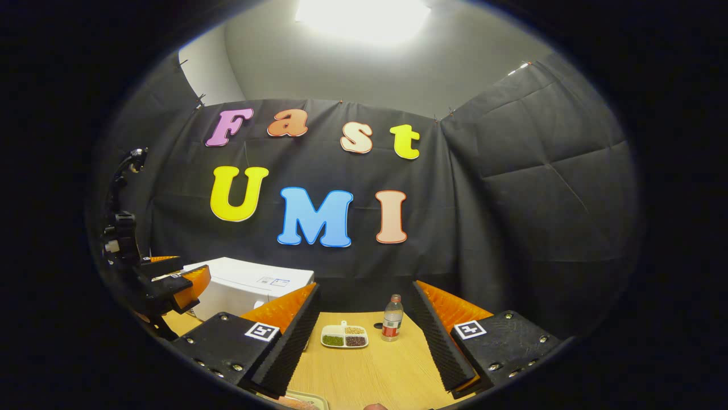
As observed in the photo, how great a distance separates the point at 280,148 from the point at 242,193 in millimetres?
330

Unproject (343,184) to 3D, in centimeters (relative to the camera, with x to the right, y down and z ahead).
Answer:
(-10.3, -13.5, 87.1)

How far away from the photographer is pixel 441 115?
1095 mm

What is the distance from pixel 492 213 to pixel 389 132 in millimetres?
753

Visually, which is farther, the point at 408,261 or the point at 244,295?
the point at 408,261

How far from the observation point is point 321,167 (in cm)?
86.5

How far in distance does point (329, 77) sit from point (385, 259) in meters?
2.218

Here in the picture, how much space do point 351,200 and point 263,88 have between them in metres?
2.314

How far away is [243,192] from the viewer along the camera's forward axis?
29.89 inches

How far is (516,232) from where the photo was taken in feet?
1.659

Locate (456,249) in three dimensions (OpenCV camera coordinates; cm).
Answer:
(46.2, 22.7, 81.3)

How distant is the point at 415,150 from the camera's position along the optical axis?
0.978 meters

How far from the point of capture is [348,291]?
76.8 centimetres

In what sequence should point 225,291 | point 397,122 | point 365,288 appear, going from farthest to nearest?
1. point 397,122
2. point 365,288
3. point 225,291

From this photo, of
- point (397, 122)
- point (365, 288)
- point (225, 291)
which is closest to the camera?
point (225, 291)

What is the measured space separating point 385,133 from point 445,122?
0.410 meters

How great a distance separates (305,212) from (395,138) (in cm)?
69.0

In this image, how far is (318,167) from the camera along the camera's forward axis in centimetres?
86.3

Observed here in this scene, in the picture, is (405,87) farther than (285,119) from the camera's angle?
Yes

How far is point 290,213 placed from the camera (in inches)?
31.23

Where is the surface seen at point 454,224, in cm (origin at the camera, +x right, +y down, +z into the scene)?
(45.7, 8.9, 84.6)

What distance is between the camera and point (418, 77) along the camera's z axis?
1479 mm

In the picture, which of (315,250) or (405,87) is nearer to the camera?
(315,250)
